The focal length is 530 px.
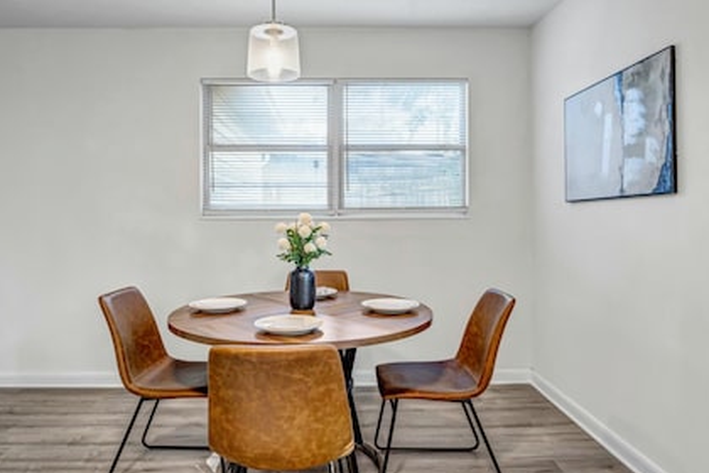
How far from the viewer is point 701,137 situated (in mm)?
2095

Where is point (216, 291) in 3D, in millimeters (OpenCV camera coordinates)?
(-977, 385, 3760)

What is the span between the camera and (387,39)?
377cm

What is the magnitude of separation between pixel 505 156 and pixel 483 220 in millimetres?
487

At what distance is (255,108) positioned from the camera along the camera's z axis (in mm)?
3809

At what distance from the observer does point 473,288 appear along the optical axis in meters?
3.85

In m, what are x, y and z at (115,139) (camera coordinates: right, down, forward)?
(-1.68, -0.68, 3.68)

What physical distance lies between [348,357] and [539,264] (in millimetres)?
1838

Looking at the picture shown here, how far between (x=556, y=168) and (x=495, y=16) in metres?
1.09

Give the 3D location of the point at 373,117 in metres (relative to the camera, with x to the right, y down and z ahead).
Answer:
(0.14, -0.87, 3.86)

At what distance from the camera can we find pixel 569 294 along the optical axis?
329 cm

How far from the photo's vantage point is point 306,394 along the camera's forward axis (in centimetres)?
158

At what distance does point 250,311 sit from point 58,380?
7.09 feet

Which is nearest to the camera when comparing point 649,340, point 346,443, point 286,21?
point 346,443

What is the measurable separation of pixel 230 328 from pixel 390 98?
7.79 ft

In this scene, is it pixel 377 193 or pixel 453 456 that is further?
pixel 377 193

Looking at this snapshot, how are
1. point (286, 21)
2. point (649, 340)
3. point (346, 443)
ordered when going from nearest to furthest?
1. point (346, 443)
2. point (649, 340)
3. point (286, 21)

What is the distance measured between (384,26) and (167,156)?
5.82 ft

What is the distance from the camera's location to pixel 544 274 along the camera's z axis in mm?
3674

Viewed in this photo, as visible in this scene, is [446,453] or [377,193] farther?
[377,193]

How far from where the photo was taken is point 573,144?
3.13 metres

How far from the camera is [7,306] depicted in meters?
3.67
